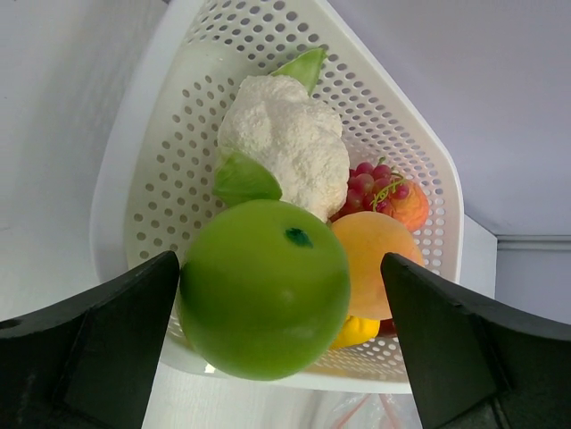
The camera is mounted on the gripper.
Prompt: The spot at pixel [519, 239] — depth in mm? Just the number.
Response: 766

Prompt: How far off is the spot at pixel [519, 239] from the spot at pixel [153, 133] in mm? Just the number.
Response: 815

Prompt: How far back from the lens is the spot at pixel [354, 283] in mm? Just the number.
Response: 225

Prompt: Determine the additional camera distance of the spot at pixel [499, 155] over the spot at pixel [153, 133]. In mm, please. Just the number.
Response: 181

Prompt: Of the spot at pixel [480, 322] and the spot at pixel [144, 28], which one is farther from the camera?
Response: spot at pixel [144, 28]

